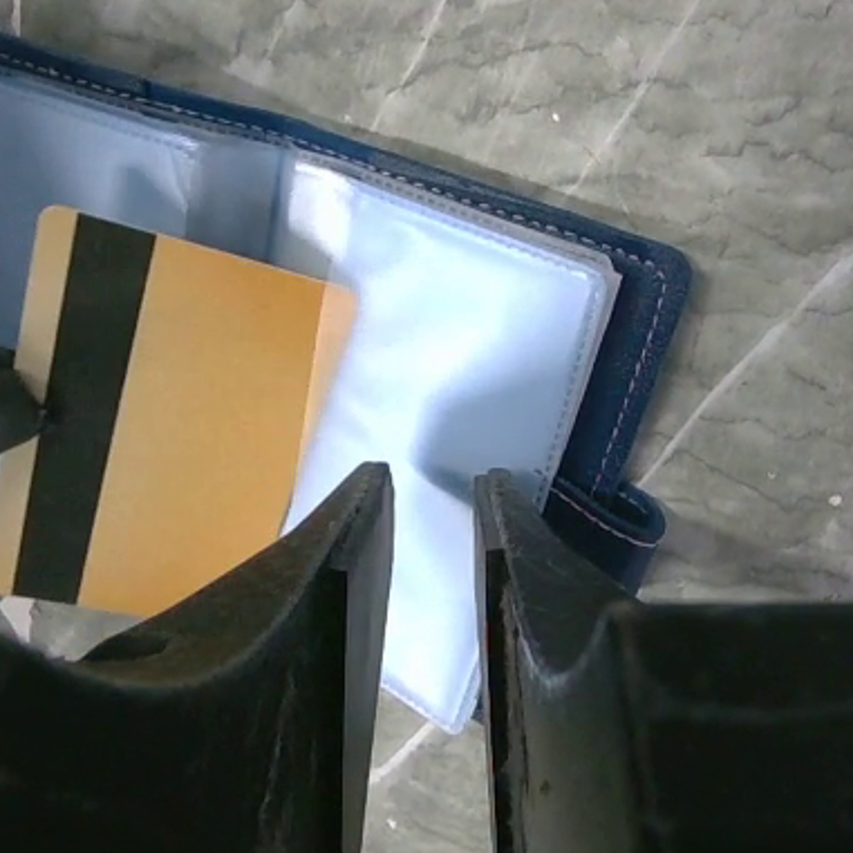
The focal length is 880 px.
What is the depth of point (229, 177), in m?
0.15
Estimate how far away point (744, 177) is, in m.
0.13
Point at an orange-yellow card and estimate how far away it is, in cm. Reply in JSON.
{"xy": [177, 359], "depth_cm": 15.6}
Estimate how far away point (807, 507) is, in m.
0.14
